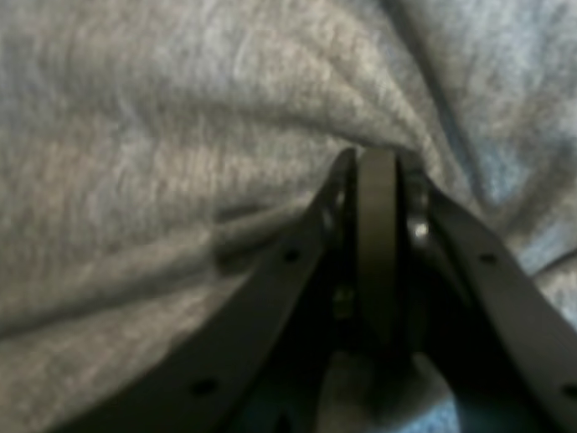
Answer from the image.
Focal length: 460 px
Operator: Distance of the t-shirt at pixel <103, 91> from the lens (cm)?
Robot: 11.9 cm or so.
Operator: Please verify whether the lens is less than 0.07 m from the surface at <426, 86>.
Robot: No.
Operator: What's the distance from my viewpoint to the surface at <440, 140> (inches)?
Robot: 4.1 in or so.
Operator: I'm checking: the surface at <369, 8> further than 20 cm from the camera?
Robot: No.
